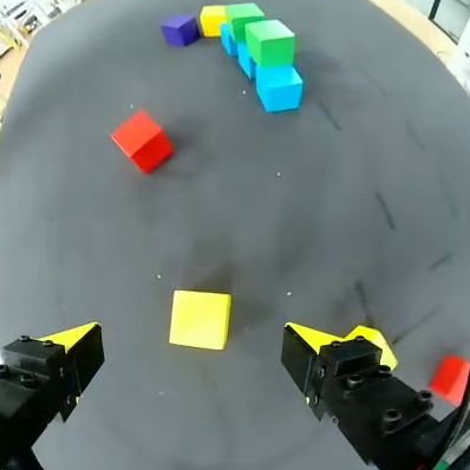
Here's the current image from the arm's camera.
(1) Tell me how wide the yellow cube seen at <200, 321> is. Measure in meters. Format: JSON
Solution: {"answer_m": 0.030}
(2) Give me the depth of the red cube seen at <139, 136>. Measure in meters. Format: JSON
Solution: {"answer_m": 0.160}
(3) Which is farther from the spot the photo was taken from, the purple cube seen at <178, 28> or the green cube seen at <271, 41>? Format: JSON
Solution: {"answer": "purple cube"}
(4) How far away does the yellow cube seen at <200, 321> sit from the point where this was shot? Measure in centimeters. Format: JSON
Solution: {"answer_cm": 12.6}
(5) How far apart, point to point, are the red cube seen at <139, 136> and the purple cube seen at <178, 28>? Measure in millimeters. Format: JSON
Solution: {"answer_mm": 155}
